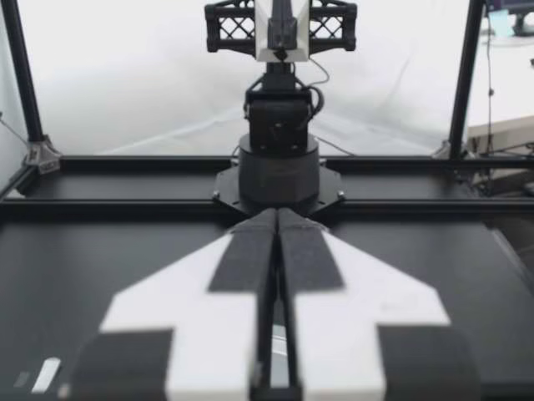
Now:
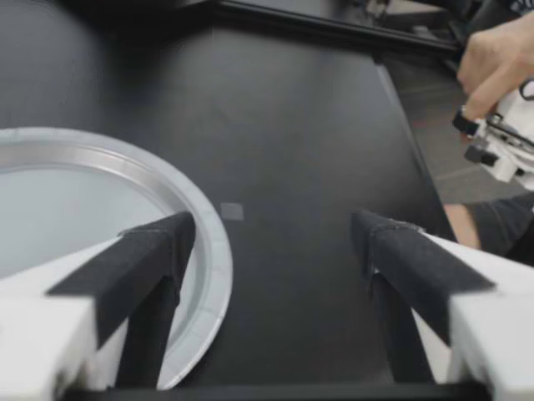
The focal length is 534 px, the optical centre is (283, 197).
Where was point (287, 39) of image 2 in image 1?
[404, 222]
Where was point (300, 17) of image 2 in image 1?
[412, 202]
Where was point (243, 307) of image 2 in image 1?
out of view
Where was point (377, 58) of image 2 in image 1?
[489, 223]
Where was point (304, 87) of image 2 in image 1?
[427, 260]
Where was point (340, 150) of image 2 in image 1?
[471, 311]
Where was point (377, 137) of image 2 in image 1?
[504, 294]
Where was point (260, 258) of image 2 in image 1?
out of view
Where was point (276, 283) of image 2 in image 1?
out of view
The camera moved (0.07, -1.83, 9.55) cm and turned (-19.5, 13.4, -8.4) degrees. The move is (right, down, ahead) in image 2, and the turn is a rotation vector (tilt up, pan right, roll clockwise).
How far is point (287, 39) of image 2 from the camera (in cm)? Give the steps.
In image 1: (404, 222)
Lens distortion: small
Without the rotation = (404, 222) rotated by (19.5, -13.4, 8.4) degrees = (287, 46)
Parallax in y = 46 - 39 = 7 px, too small to triangulate
Depth by eye ≈ 67.0 cm
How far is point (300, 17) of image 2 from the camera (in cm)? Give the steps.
In image 1: (412, 202)
Lens distortion: small
Without the rotation = (412, 202) rotated by (19.5, -13.4, 8.4) degrees = (299, 26)
Parallax in y = 26 - 17 = 9 px, too small to triangulate
Depth by eye ≈ 69.0 cm
